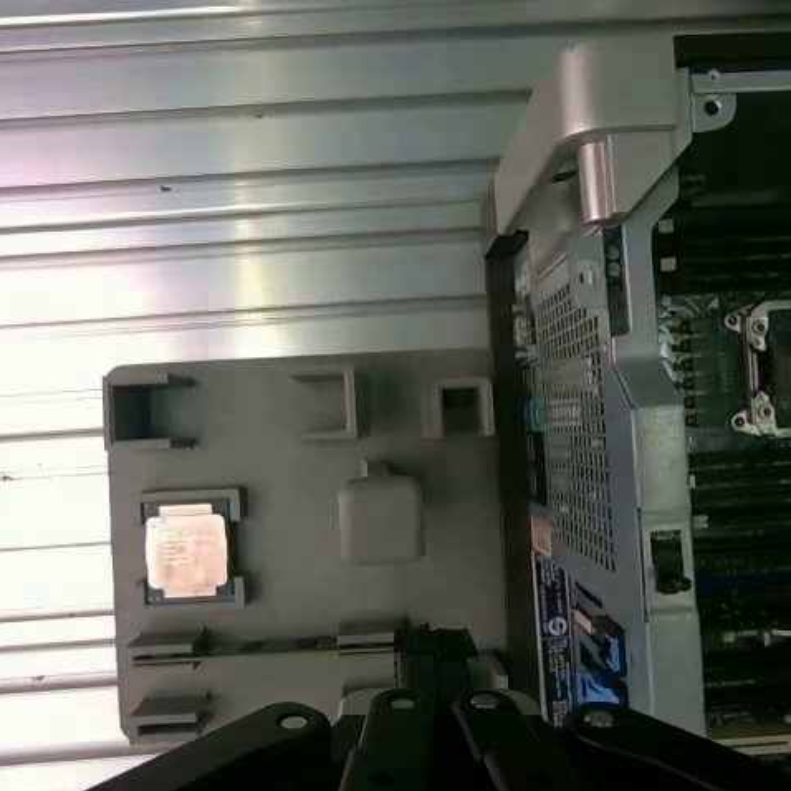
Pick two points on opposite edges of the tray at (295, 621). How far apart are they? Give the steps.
True size ~ 21.4 cm
Edge pixels: (114, 556), (498, 533)
Size in the image = sqrt((498 - 114)**2 + (556 - 533)**2) = 385 px
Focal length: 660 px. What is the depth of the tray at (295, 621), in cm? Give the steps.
Distance = focal length * true size / size in the image = 660 * 21.4 / 385 = 36.7 cm
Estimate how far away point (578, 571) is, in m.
0.274
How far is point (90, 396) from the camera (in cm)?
37.1
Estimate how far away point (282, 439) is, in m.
0.364
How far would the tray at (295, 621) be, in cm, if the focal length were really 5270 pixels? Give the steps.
Distance = focal length * true size / size in the image = 5270 * 21.4 / 385 = 292.9 cm
